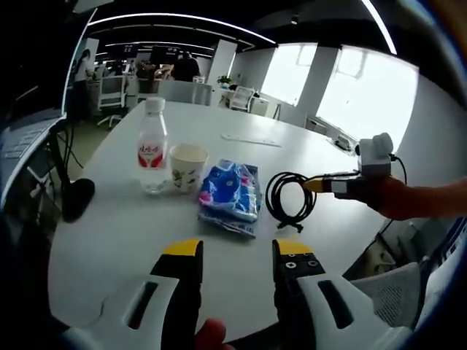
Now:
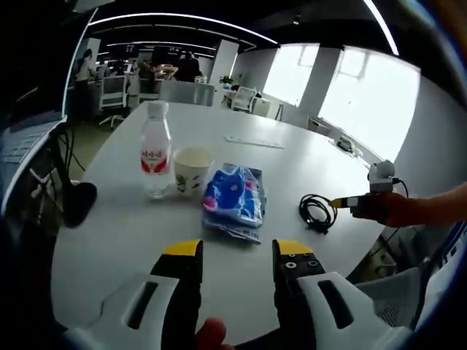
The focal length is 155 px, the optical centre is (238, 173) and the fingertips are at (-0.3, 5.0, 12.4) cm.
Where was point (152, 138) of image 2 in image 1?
[149, 134]
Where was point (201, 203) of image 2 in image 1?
[197, 198]
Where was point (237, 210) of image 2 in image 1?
[232, 204]
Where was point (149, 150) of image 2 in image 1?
[146, 145]
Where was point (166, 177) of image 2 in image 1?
[162, 172]
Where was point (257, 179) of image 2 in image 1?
[252, 175]
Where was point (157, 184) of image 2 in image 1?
[154, 180]
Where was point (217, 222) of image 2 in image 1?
[212, 215]
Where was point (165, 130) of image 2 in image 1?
[161, 125]
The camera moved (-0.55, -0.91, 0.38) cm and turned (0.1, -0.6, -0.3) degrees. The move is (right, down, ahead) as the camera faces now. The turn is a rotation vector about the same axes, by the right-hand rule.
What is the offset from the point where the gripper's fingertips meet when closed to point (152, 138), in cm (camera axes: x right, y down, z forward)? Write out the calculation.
In image 1: (149, 134)
Lens distortion: too large to triangulate
Depth ≈ 19.9 cm
Right of the camera ≈ -12.6 cm
Down from the camera ≈ -5.1 cm
Offset = (right, down, depth) - fingertips = (-12.6, -5.1, 19.9) - (-0.3, 5.0, 12.4) = (-12.3, -10.1, 7.5) cm
Between the fingers? no
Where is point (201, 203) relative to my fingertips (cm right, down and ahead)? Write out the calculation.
In image 1: (197, 198)
Lens distortion: small
Without the rotation = (197, 198) rotated by (-0.1, 0.6, 0.3) degrees = (199, 198)
Parallax in y = 198 - 203 = -5 px, too small to triangulate
Depth ≈ 29.1 cm
Right of the camera ≈ -7.1 cm
Down from the camera ≈ 5.8 cm
Offset = (right, down, depth) - fingertips = (-7.1, 5.8, 29.1) - (-0.3, 5.0, 12.4) = (-6.8, 0.8, 16.7) cm
Between the fingers? no
